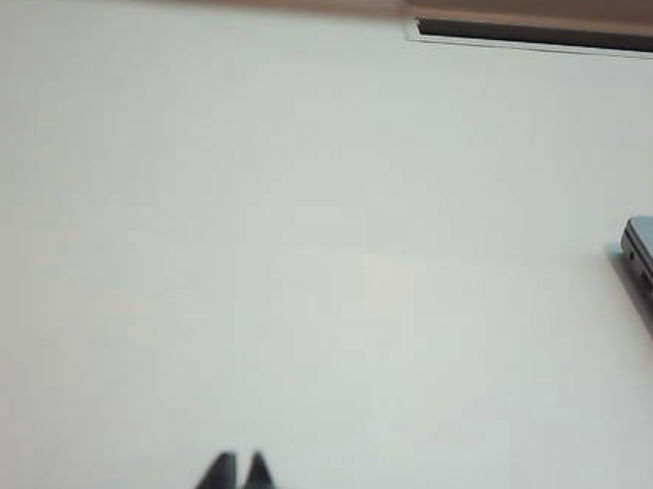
**Question:** in the picture how much farther away point (522, 28) is than point (186, 329)
Use centimeters. Number only.
**Answer:** 37.3

**Question:** how far is it point (619, 79) to point (470, 415)
Use centimeters. Number only.
**Answer:** 42.1

**Question:** Measure point (643, 97) to point (522, 28), straight line. Use centimeters. Number only.
**Answer:** 16.6

**Question:** Which is at a greater distance from the camera, point (470, 415) or point (643, 97)?
**Answer:** point (643, 97)

**Question:** Point (31, 245) closer than 15 cm to the lens? Answer yes or no.
**Answer:** No

**Question:** Tell me the distance from the viewpoint to point (481, 477). Use centimeters. Number only.
**Answer:** 26.2

**Question:** camera to point (619, 79) distance pls
Use centimeters. Number only.
**Answer:** 59.0

